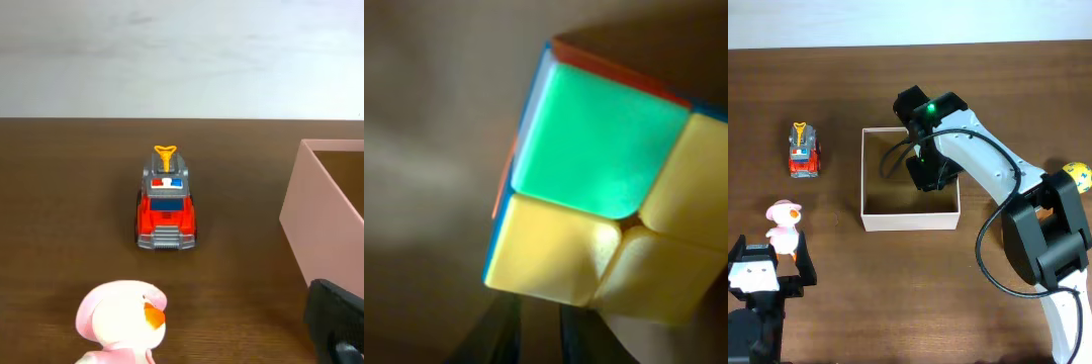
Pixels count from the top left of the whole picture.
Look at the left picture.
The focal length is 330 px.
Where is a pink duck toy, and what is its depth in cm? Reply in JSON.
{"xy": [121, 319], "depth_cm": 22.9}
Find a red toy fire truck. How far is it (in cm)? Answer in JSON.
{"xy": [167, 206], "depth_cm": 32.0}
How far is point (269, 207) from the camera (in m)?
0.401
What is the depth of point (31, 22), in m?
0.546
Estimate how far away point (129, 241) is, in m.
0.356
